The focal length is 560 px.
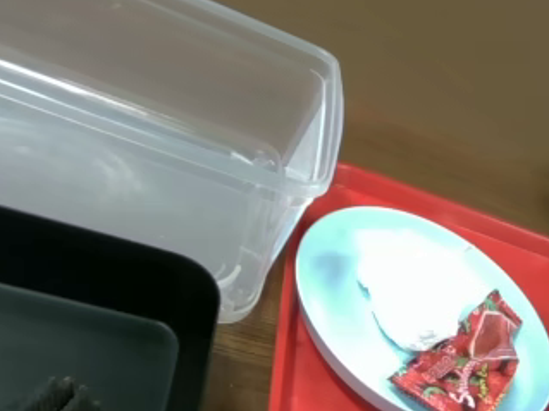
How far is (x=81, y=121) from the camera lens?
246 mm

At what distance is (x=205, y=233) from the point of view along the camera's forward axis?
0.932 ft

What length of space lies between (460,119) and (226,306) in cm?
41.5

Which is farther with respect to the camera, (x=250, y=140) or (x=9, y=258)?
(x=250, y=140)

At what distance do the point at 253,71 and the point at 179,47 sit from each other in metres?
0.05

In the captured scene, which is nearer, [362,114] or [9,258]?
[9,258]

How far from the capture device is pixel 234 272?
0.995 feet

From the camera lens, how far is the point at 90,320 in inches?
11.37

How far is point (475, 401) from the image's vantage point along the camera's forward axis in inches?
11.54

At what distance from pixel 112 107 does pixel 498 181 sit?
1.295 ft

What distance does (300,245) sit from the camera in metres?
0.36

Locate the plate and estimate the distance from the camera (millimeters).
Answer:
(331,270), 371 millimeters

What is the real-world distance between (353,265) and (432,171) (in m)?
0.21

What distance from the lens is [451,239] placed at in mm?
420

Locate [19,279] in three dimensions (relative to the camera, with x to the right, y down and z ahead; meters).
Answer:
(-0.120, 0.036, 0.290)

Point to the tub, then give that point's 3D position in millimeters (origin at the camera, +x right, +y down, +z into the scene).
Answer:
(71, 124), at (-83, -34, 248)

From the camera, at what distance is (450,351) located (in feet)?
1.09

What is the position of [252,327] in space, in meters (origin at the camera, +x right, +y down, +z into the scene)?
(-0.011, 0.069, 0.319)

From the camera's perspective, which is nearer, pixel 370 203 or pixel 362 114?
pixel 370 203
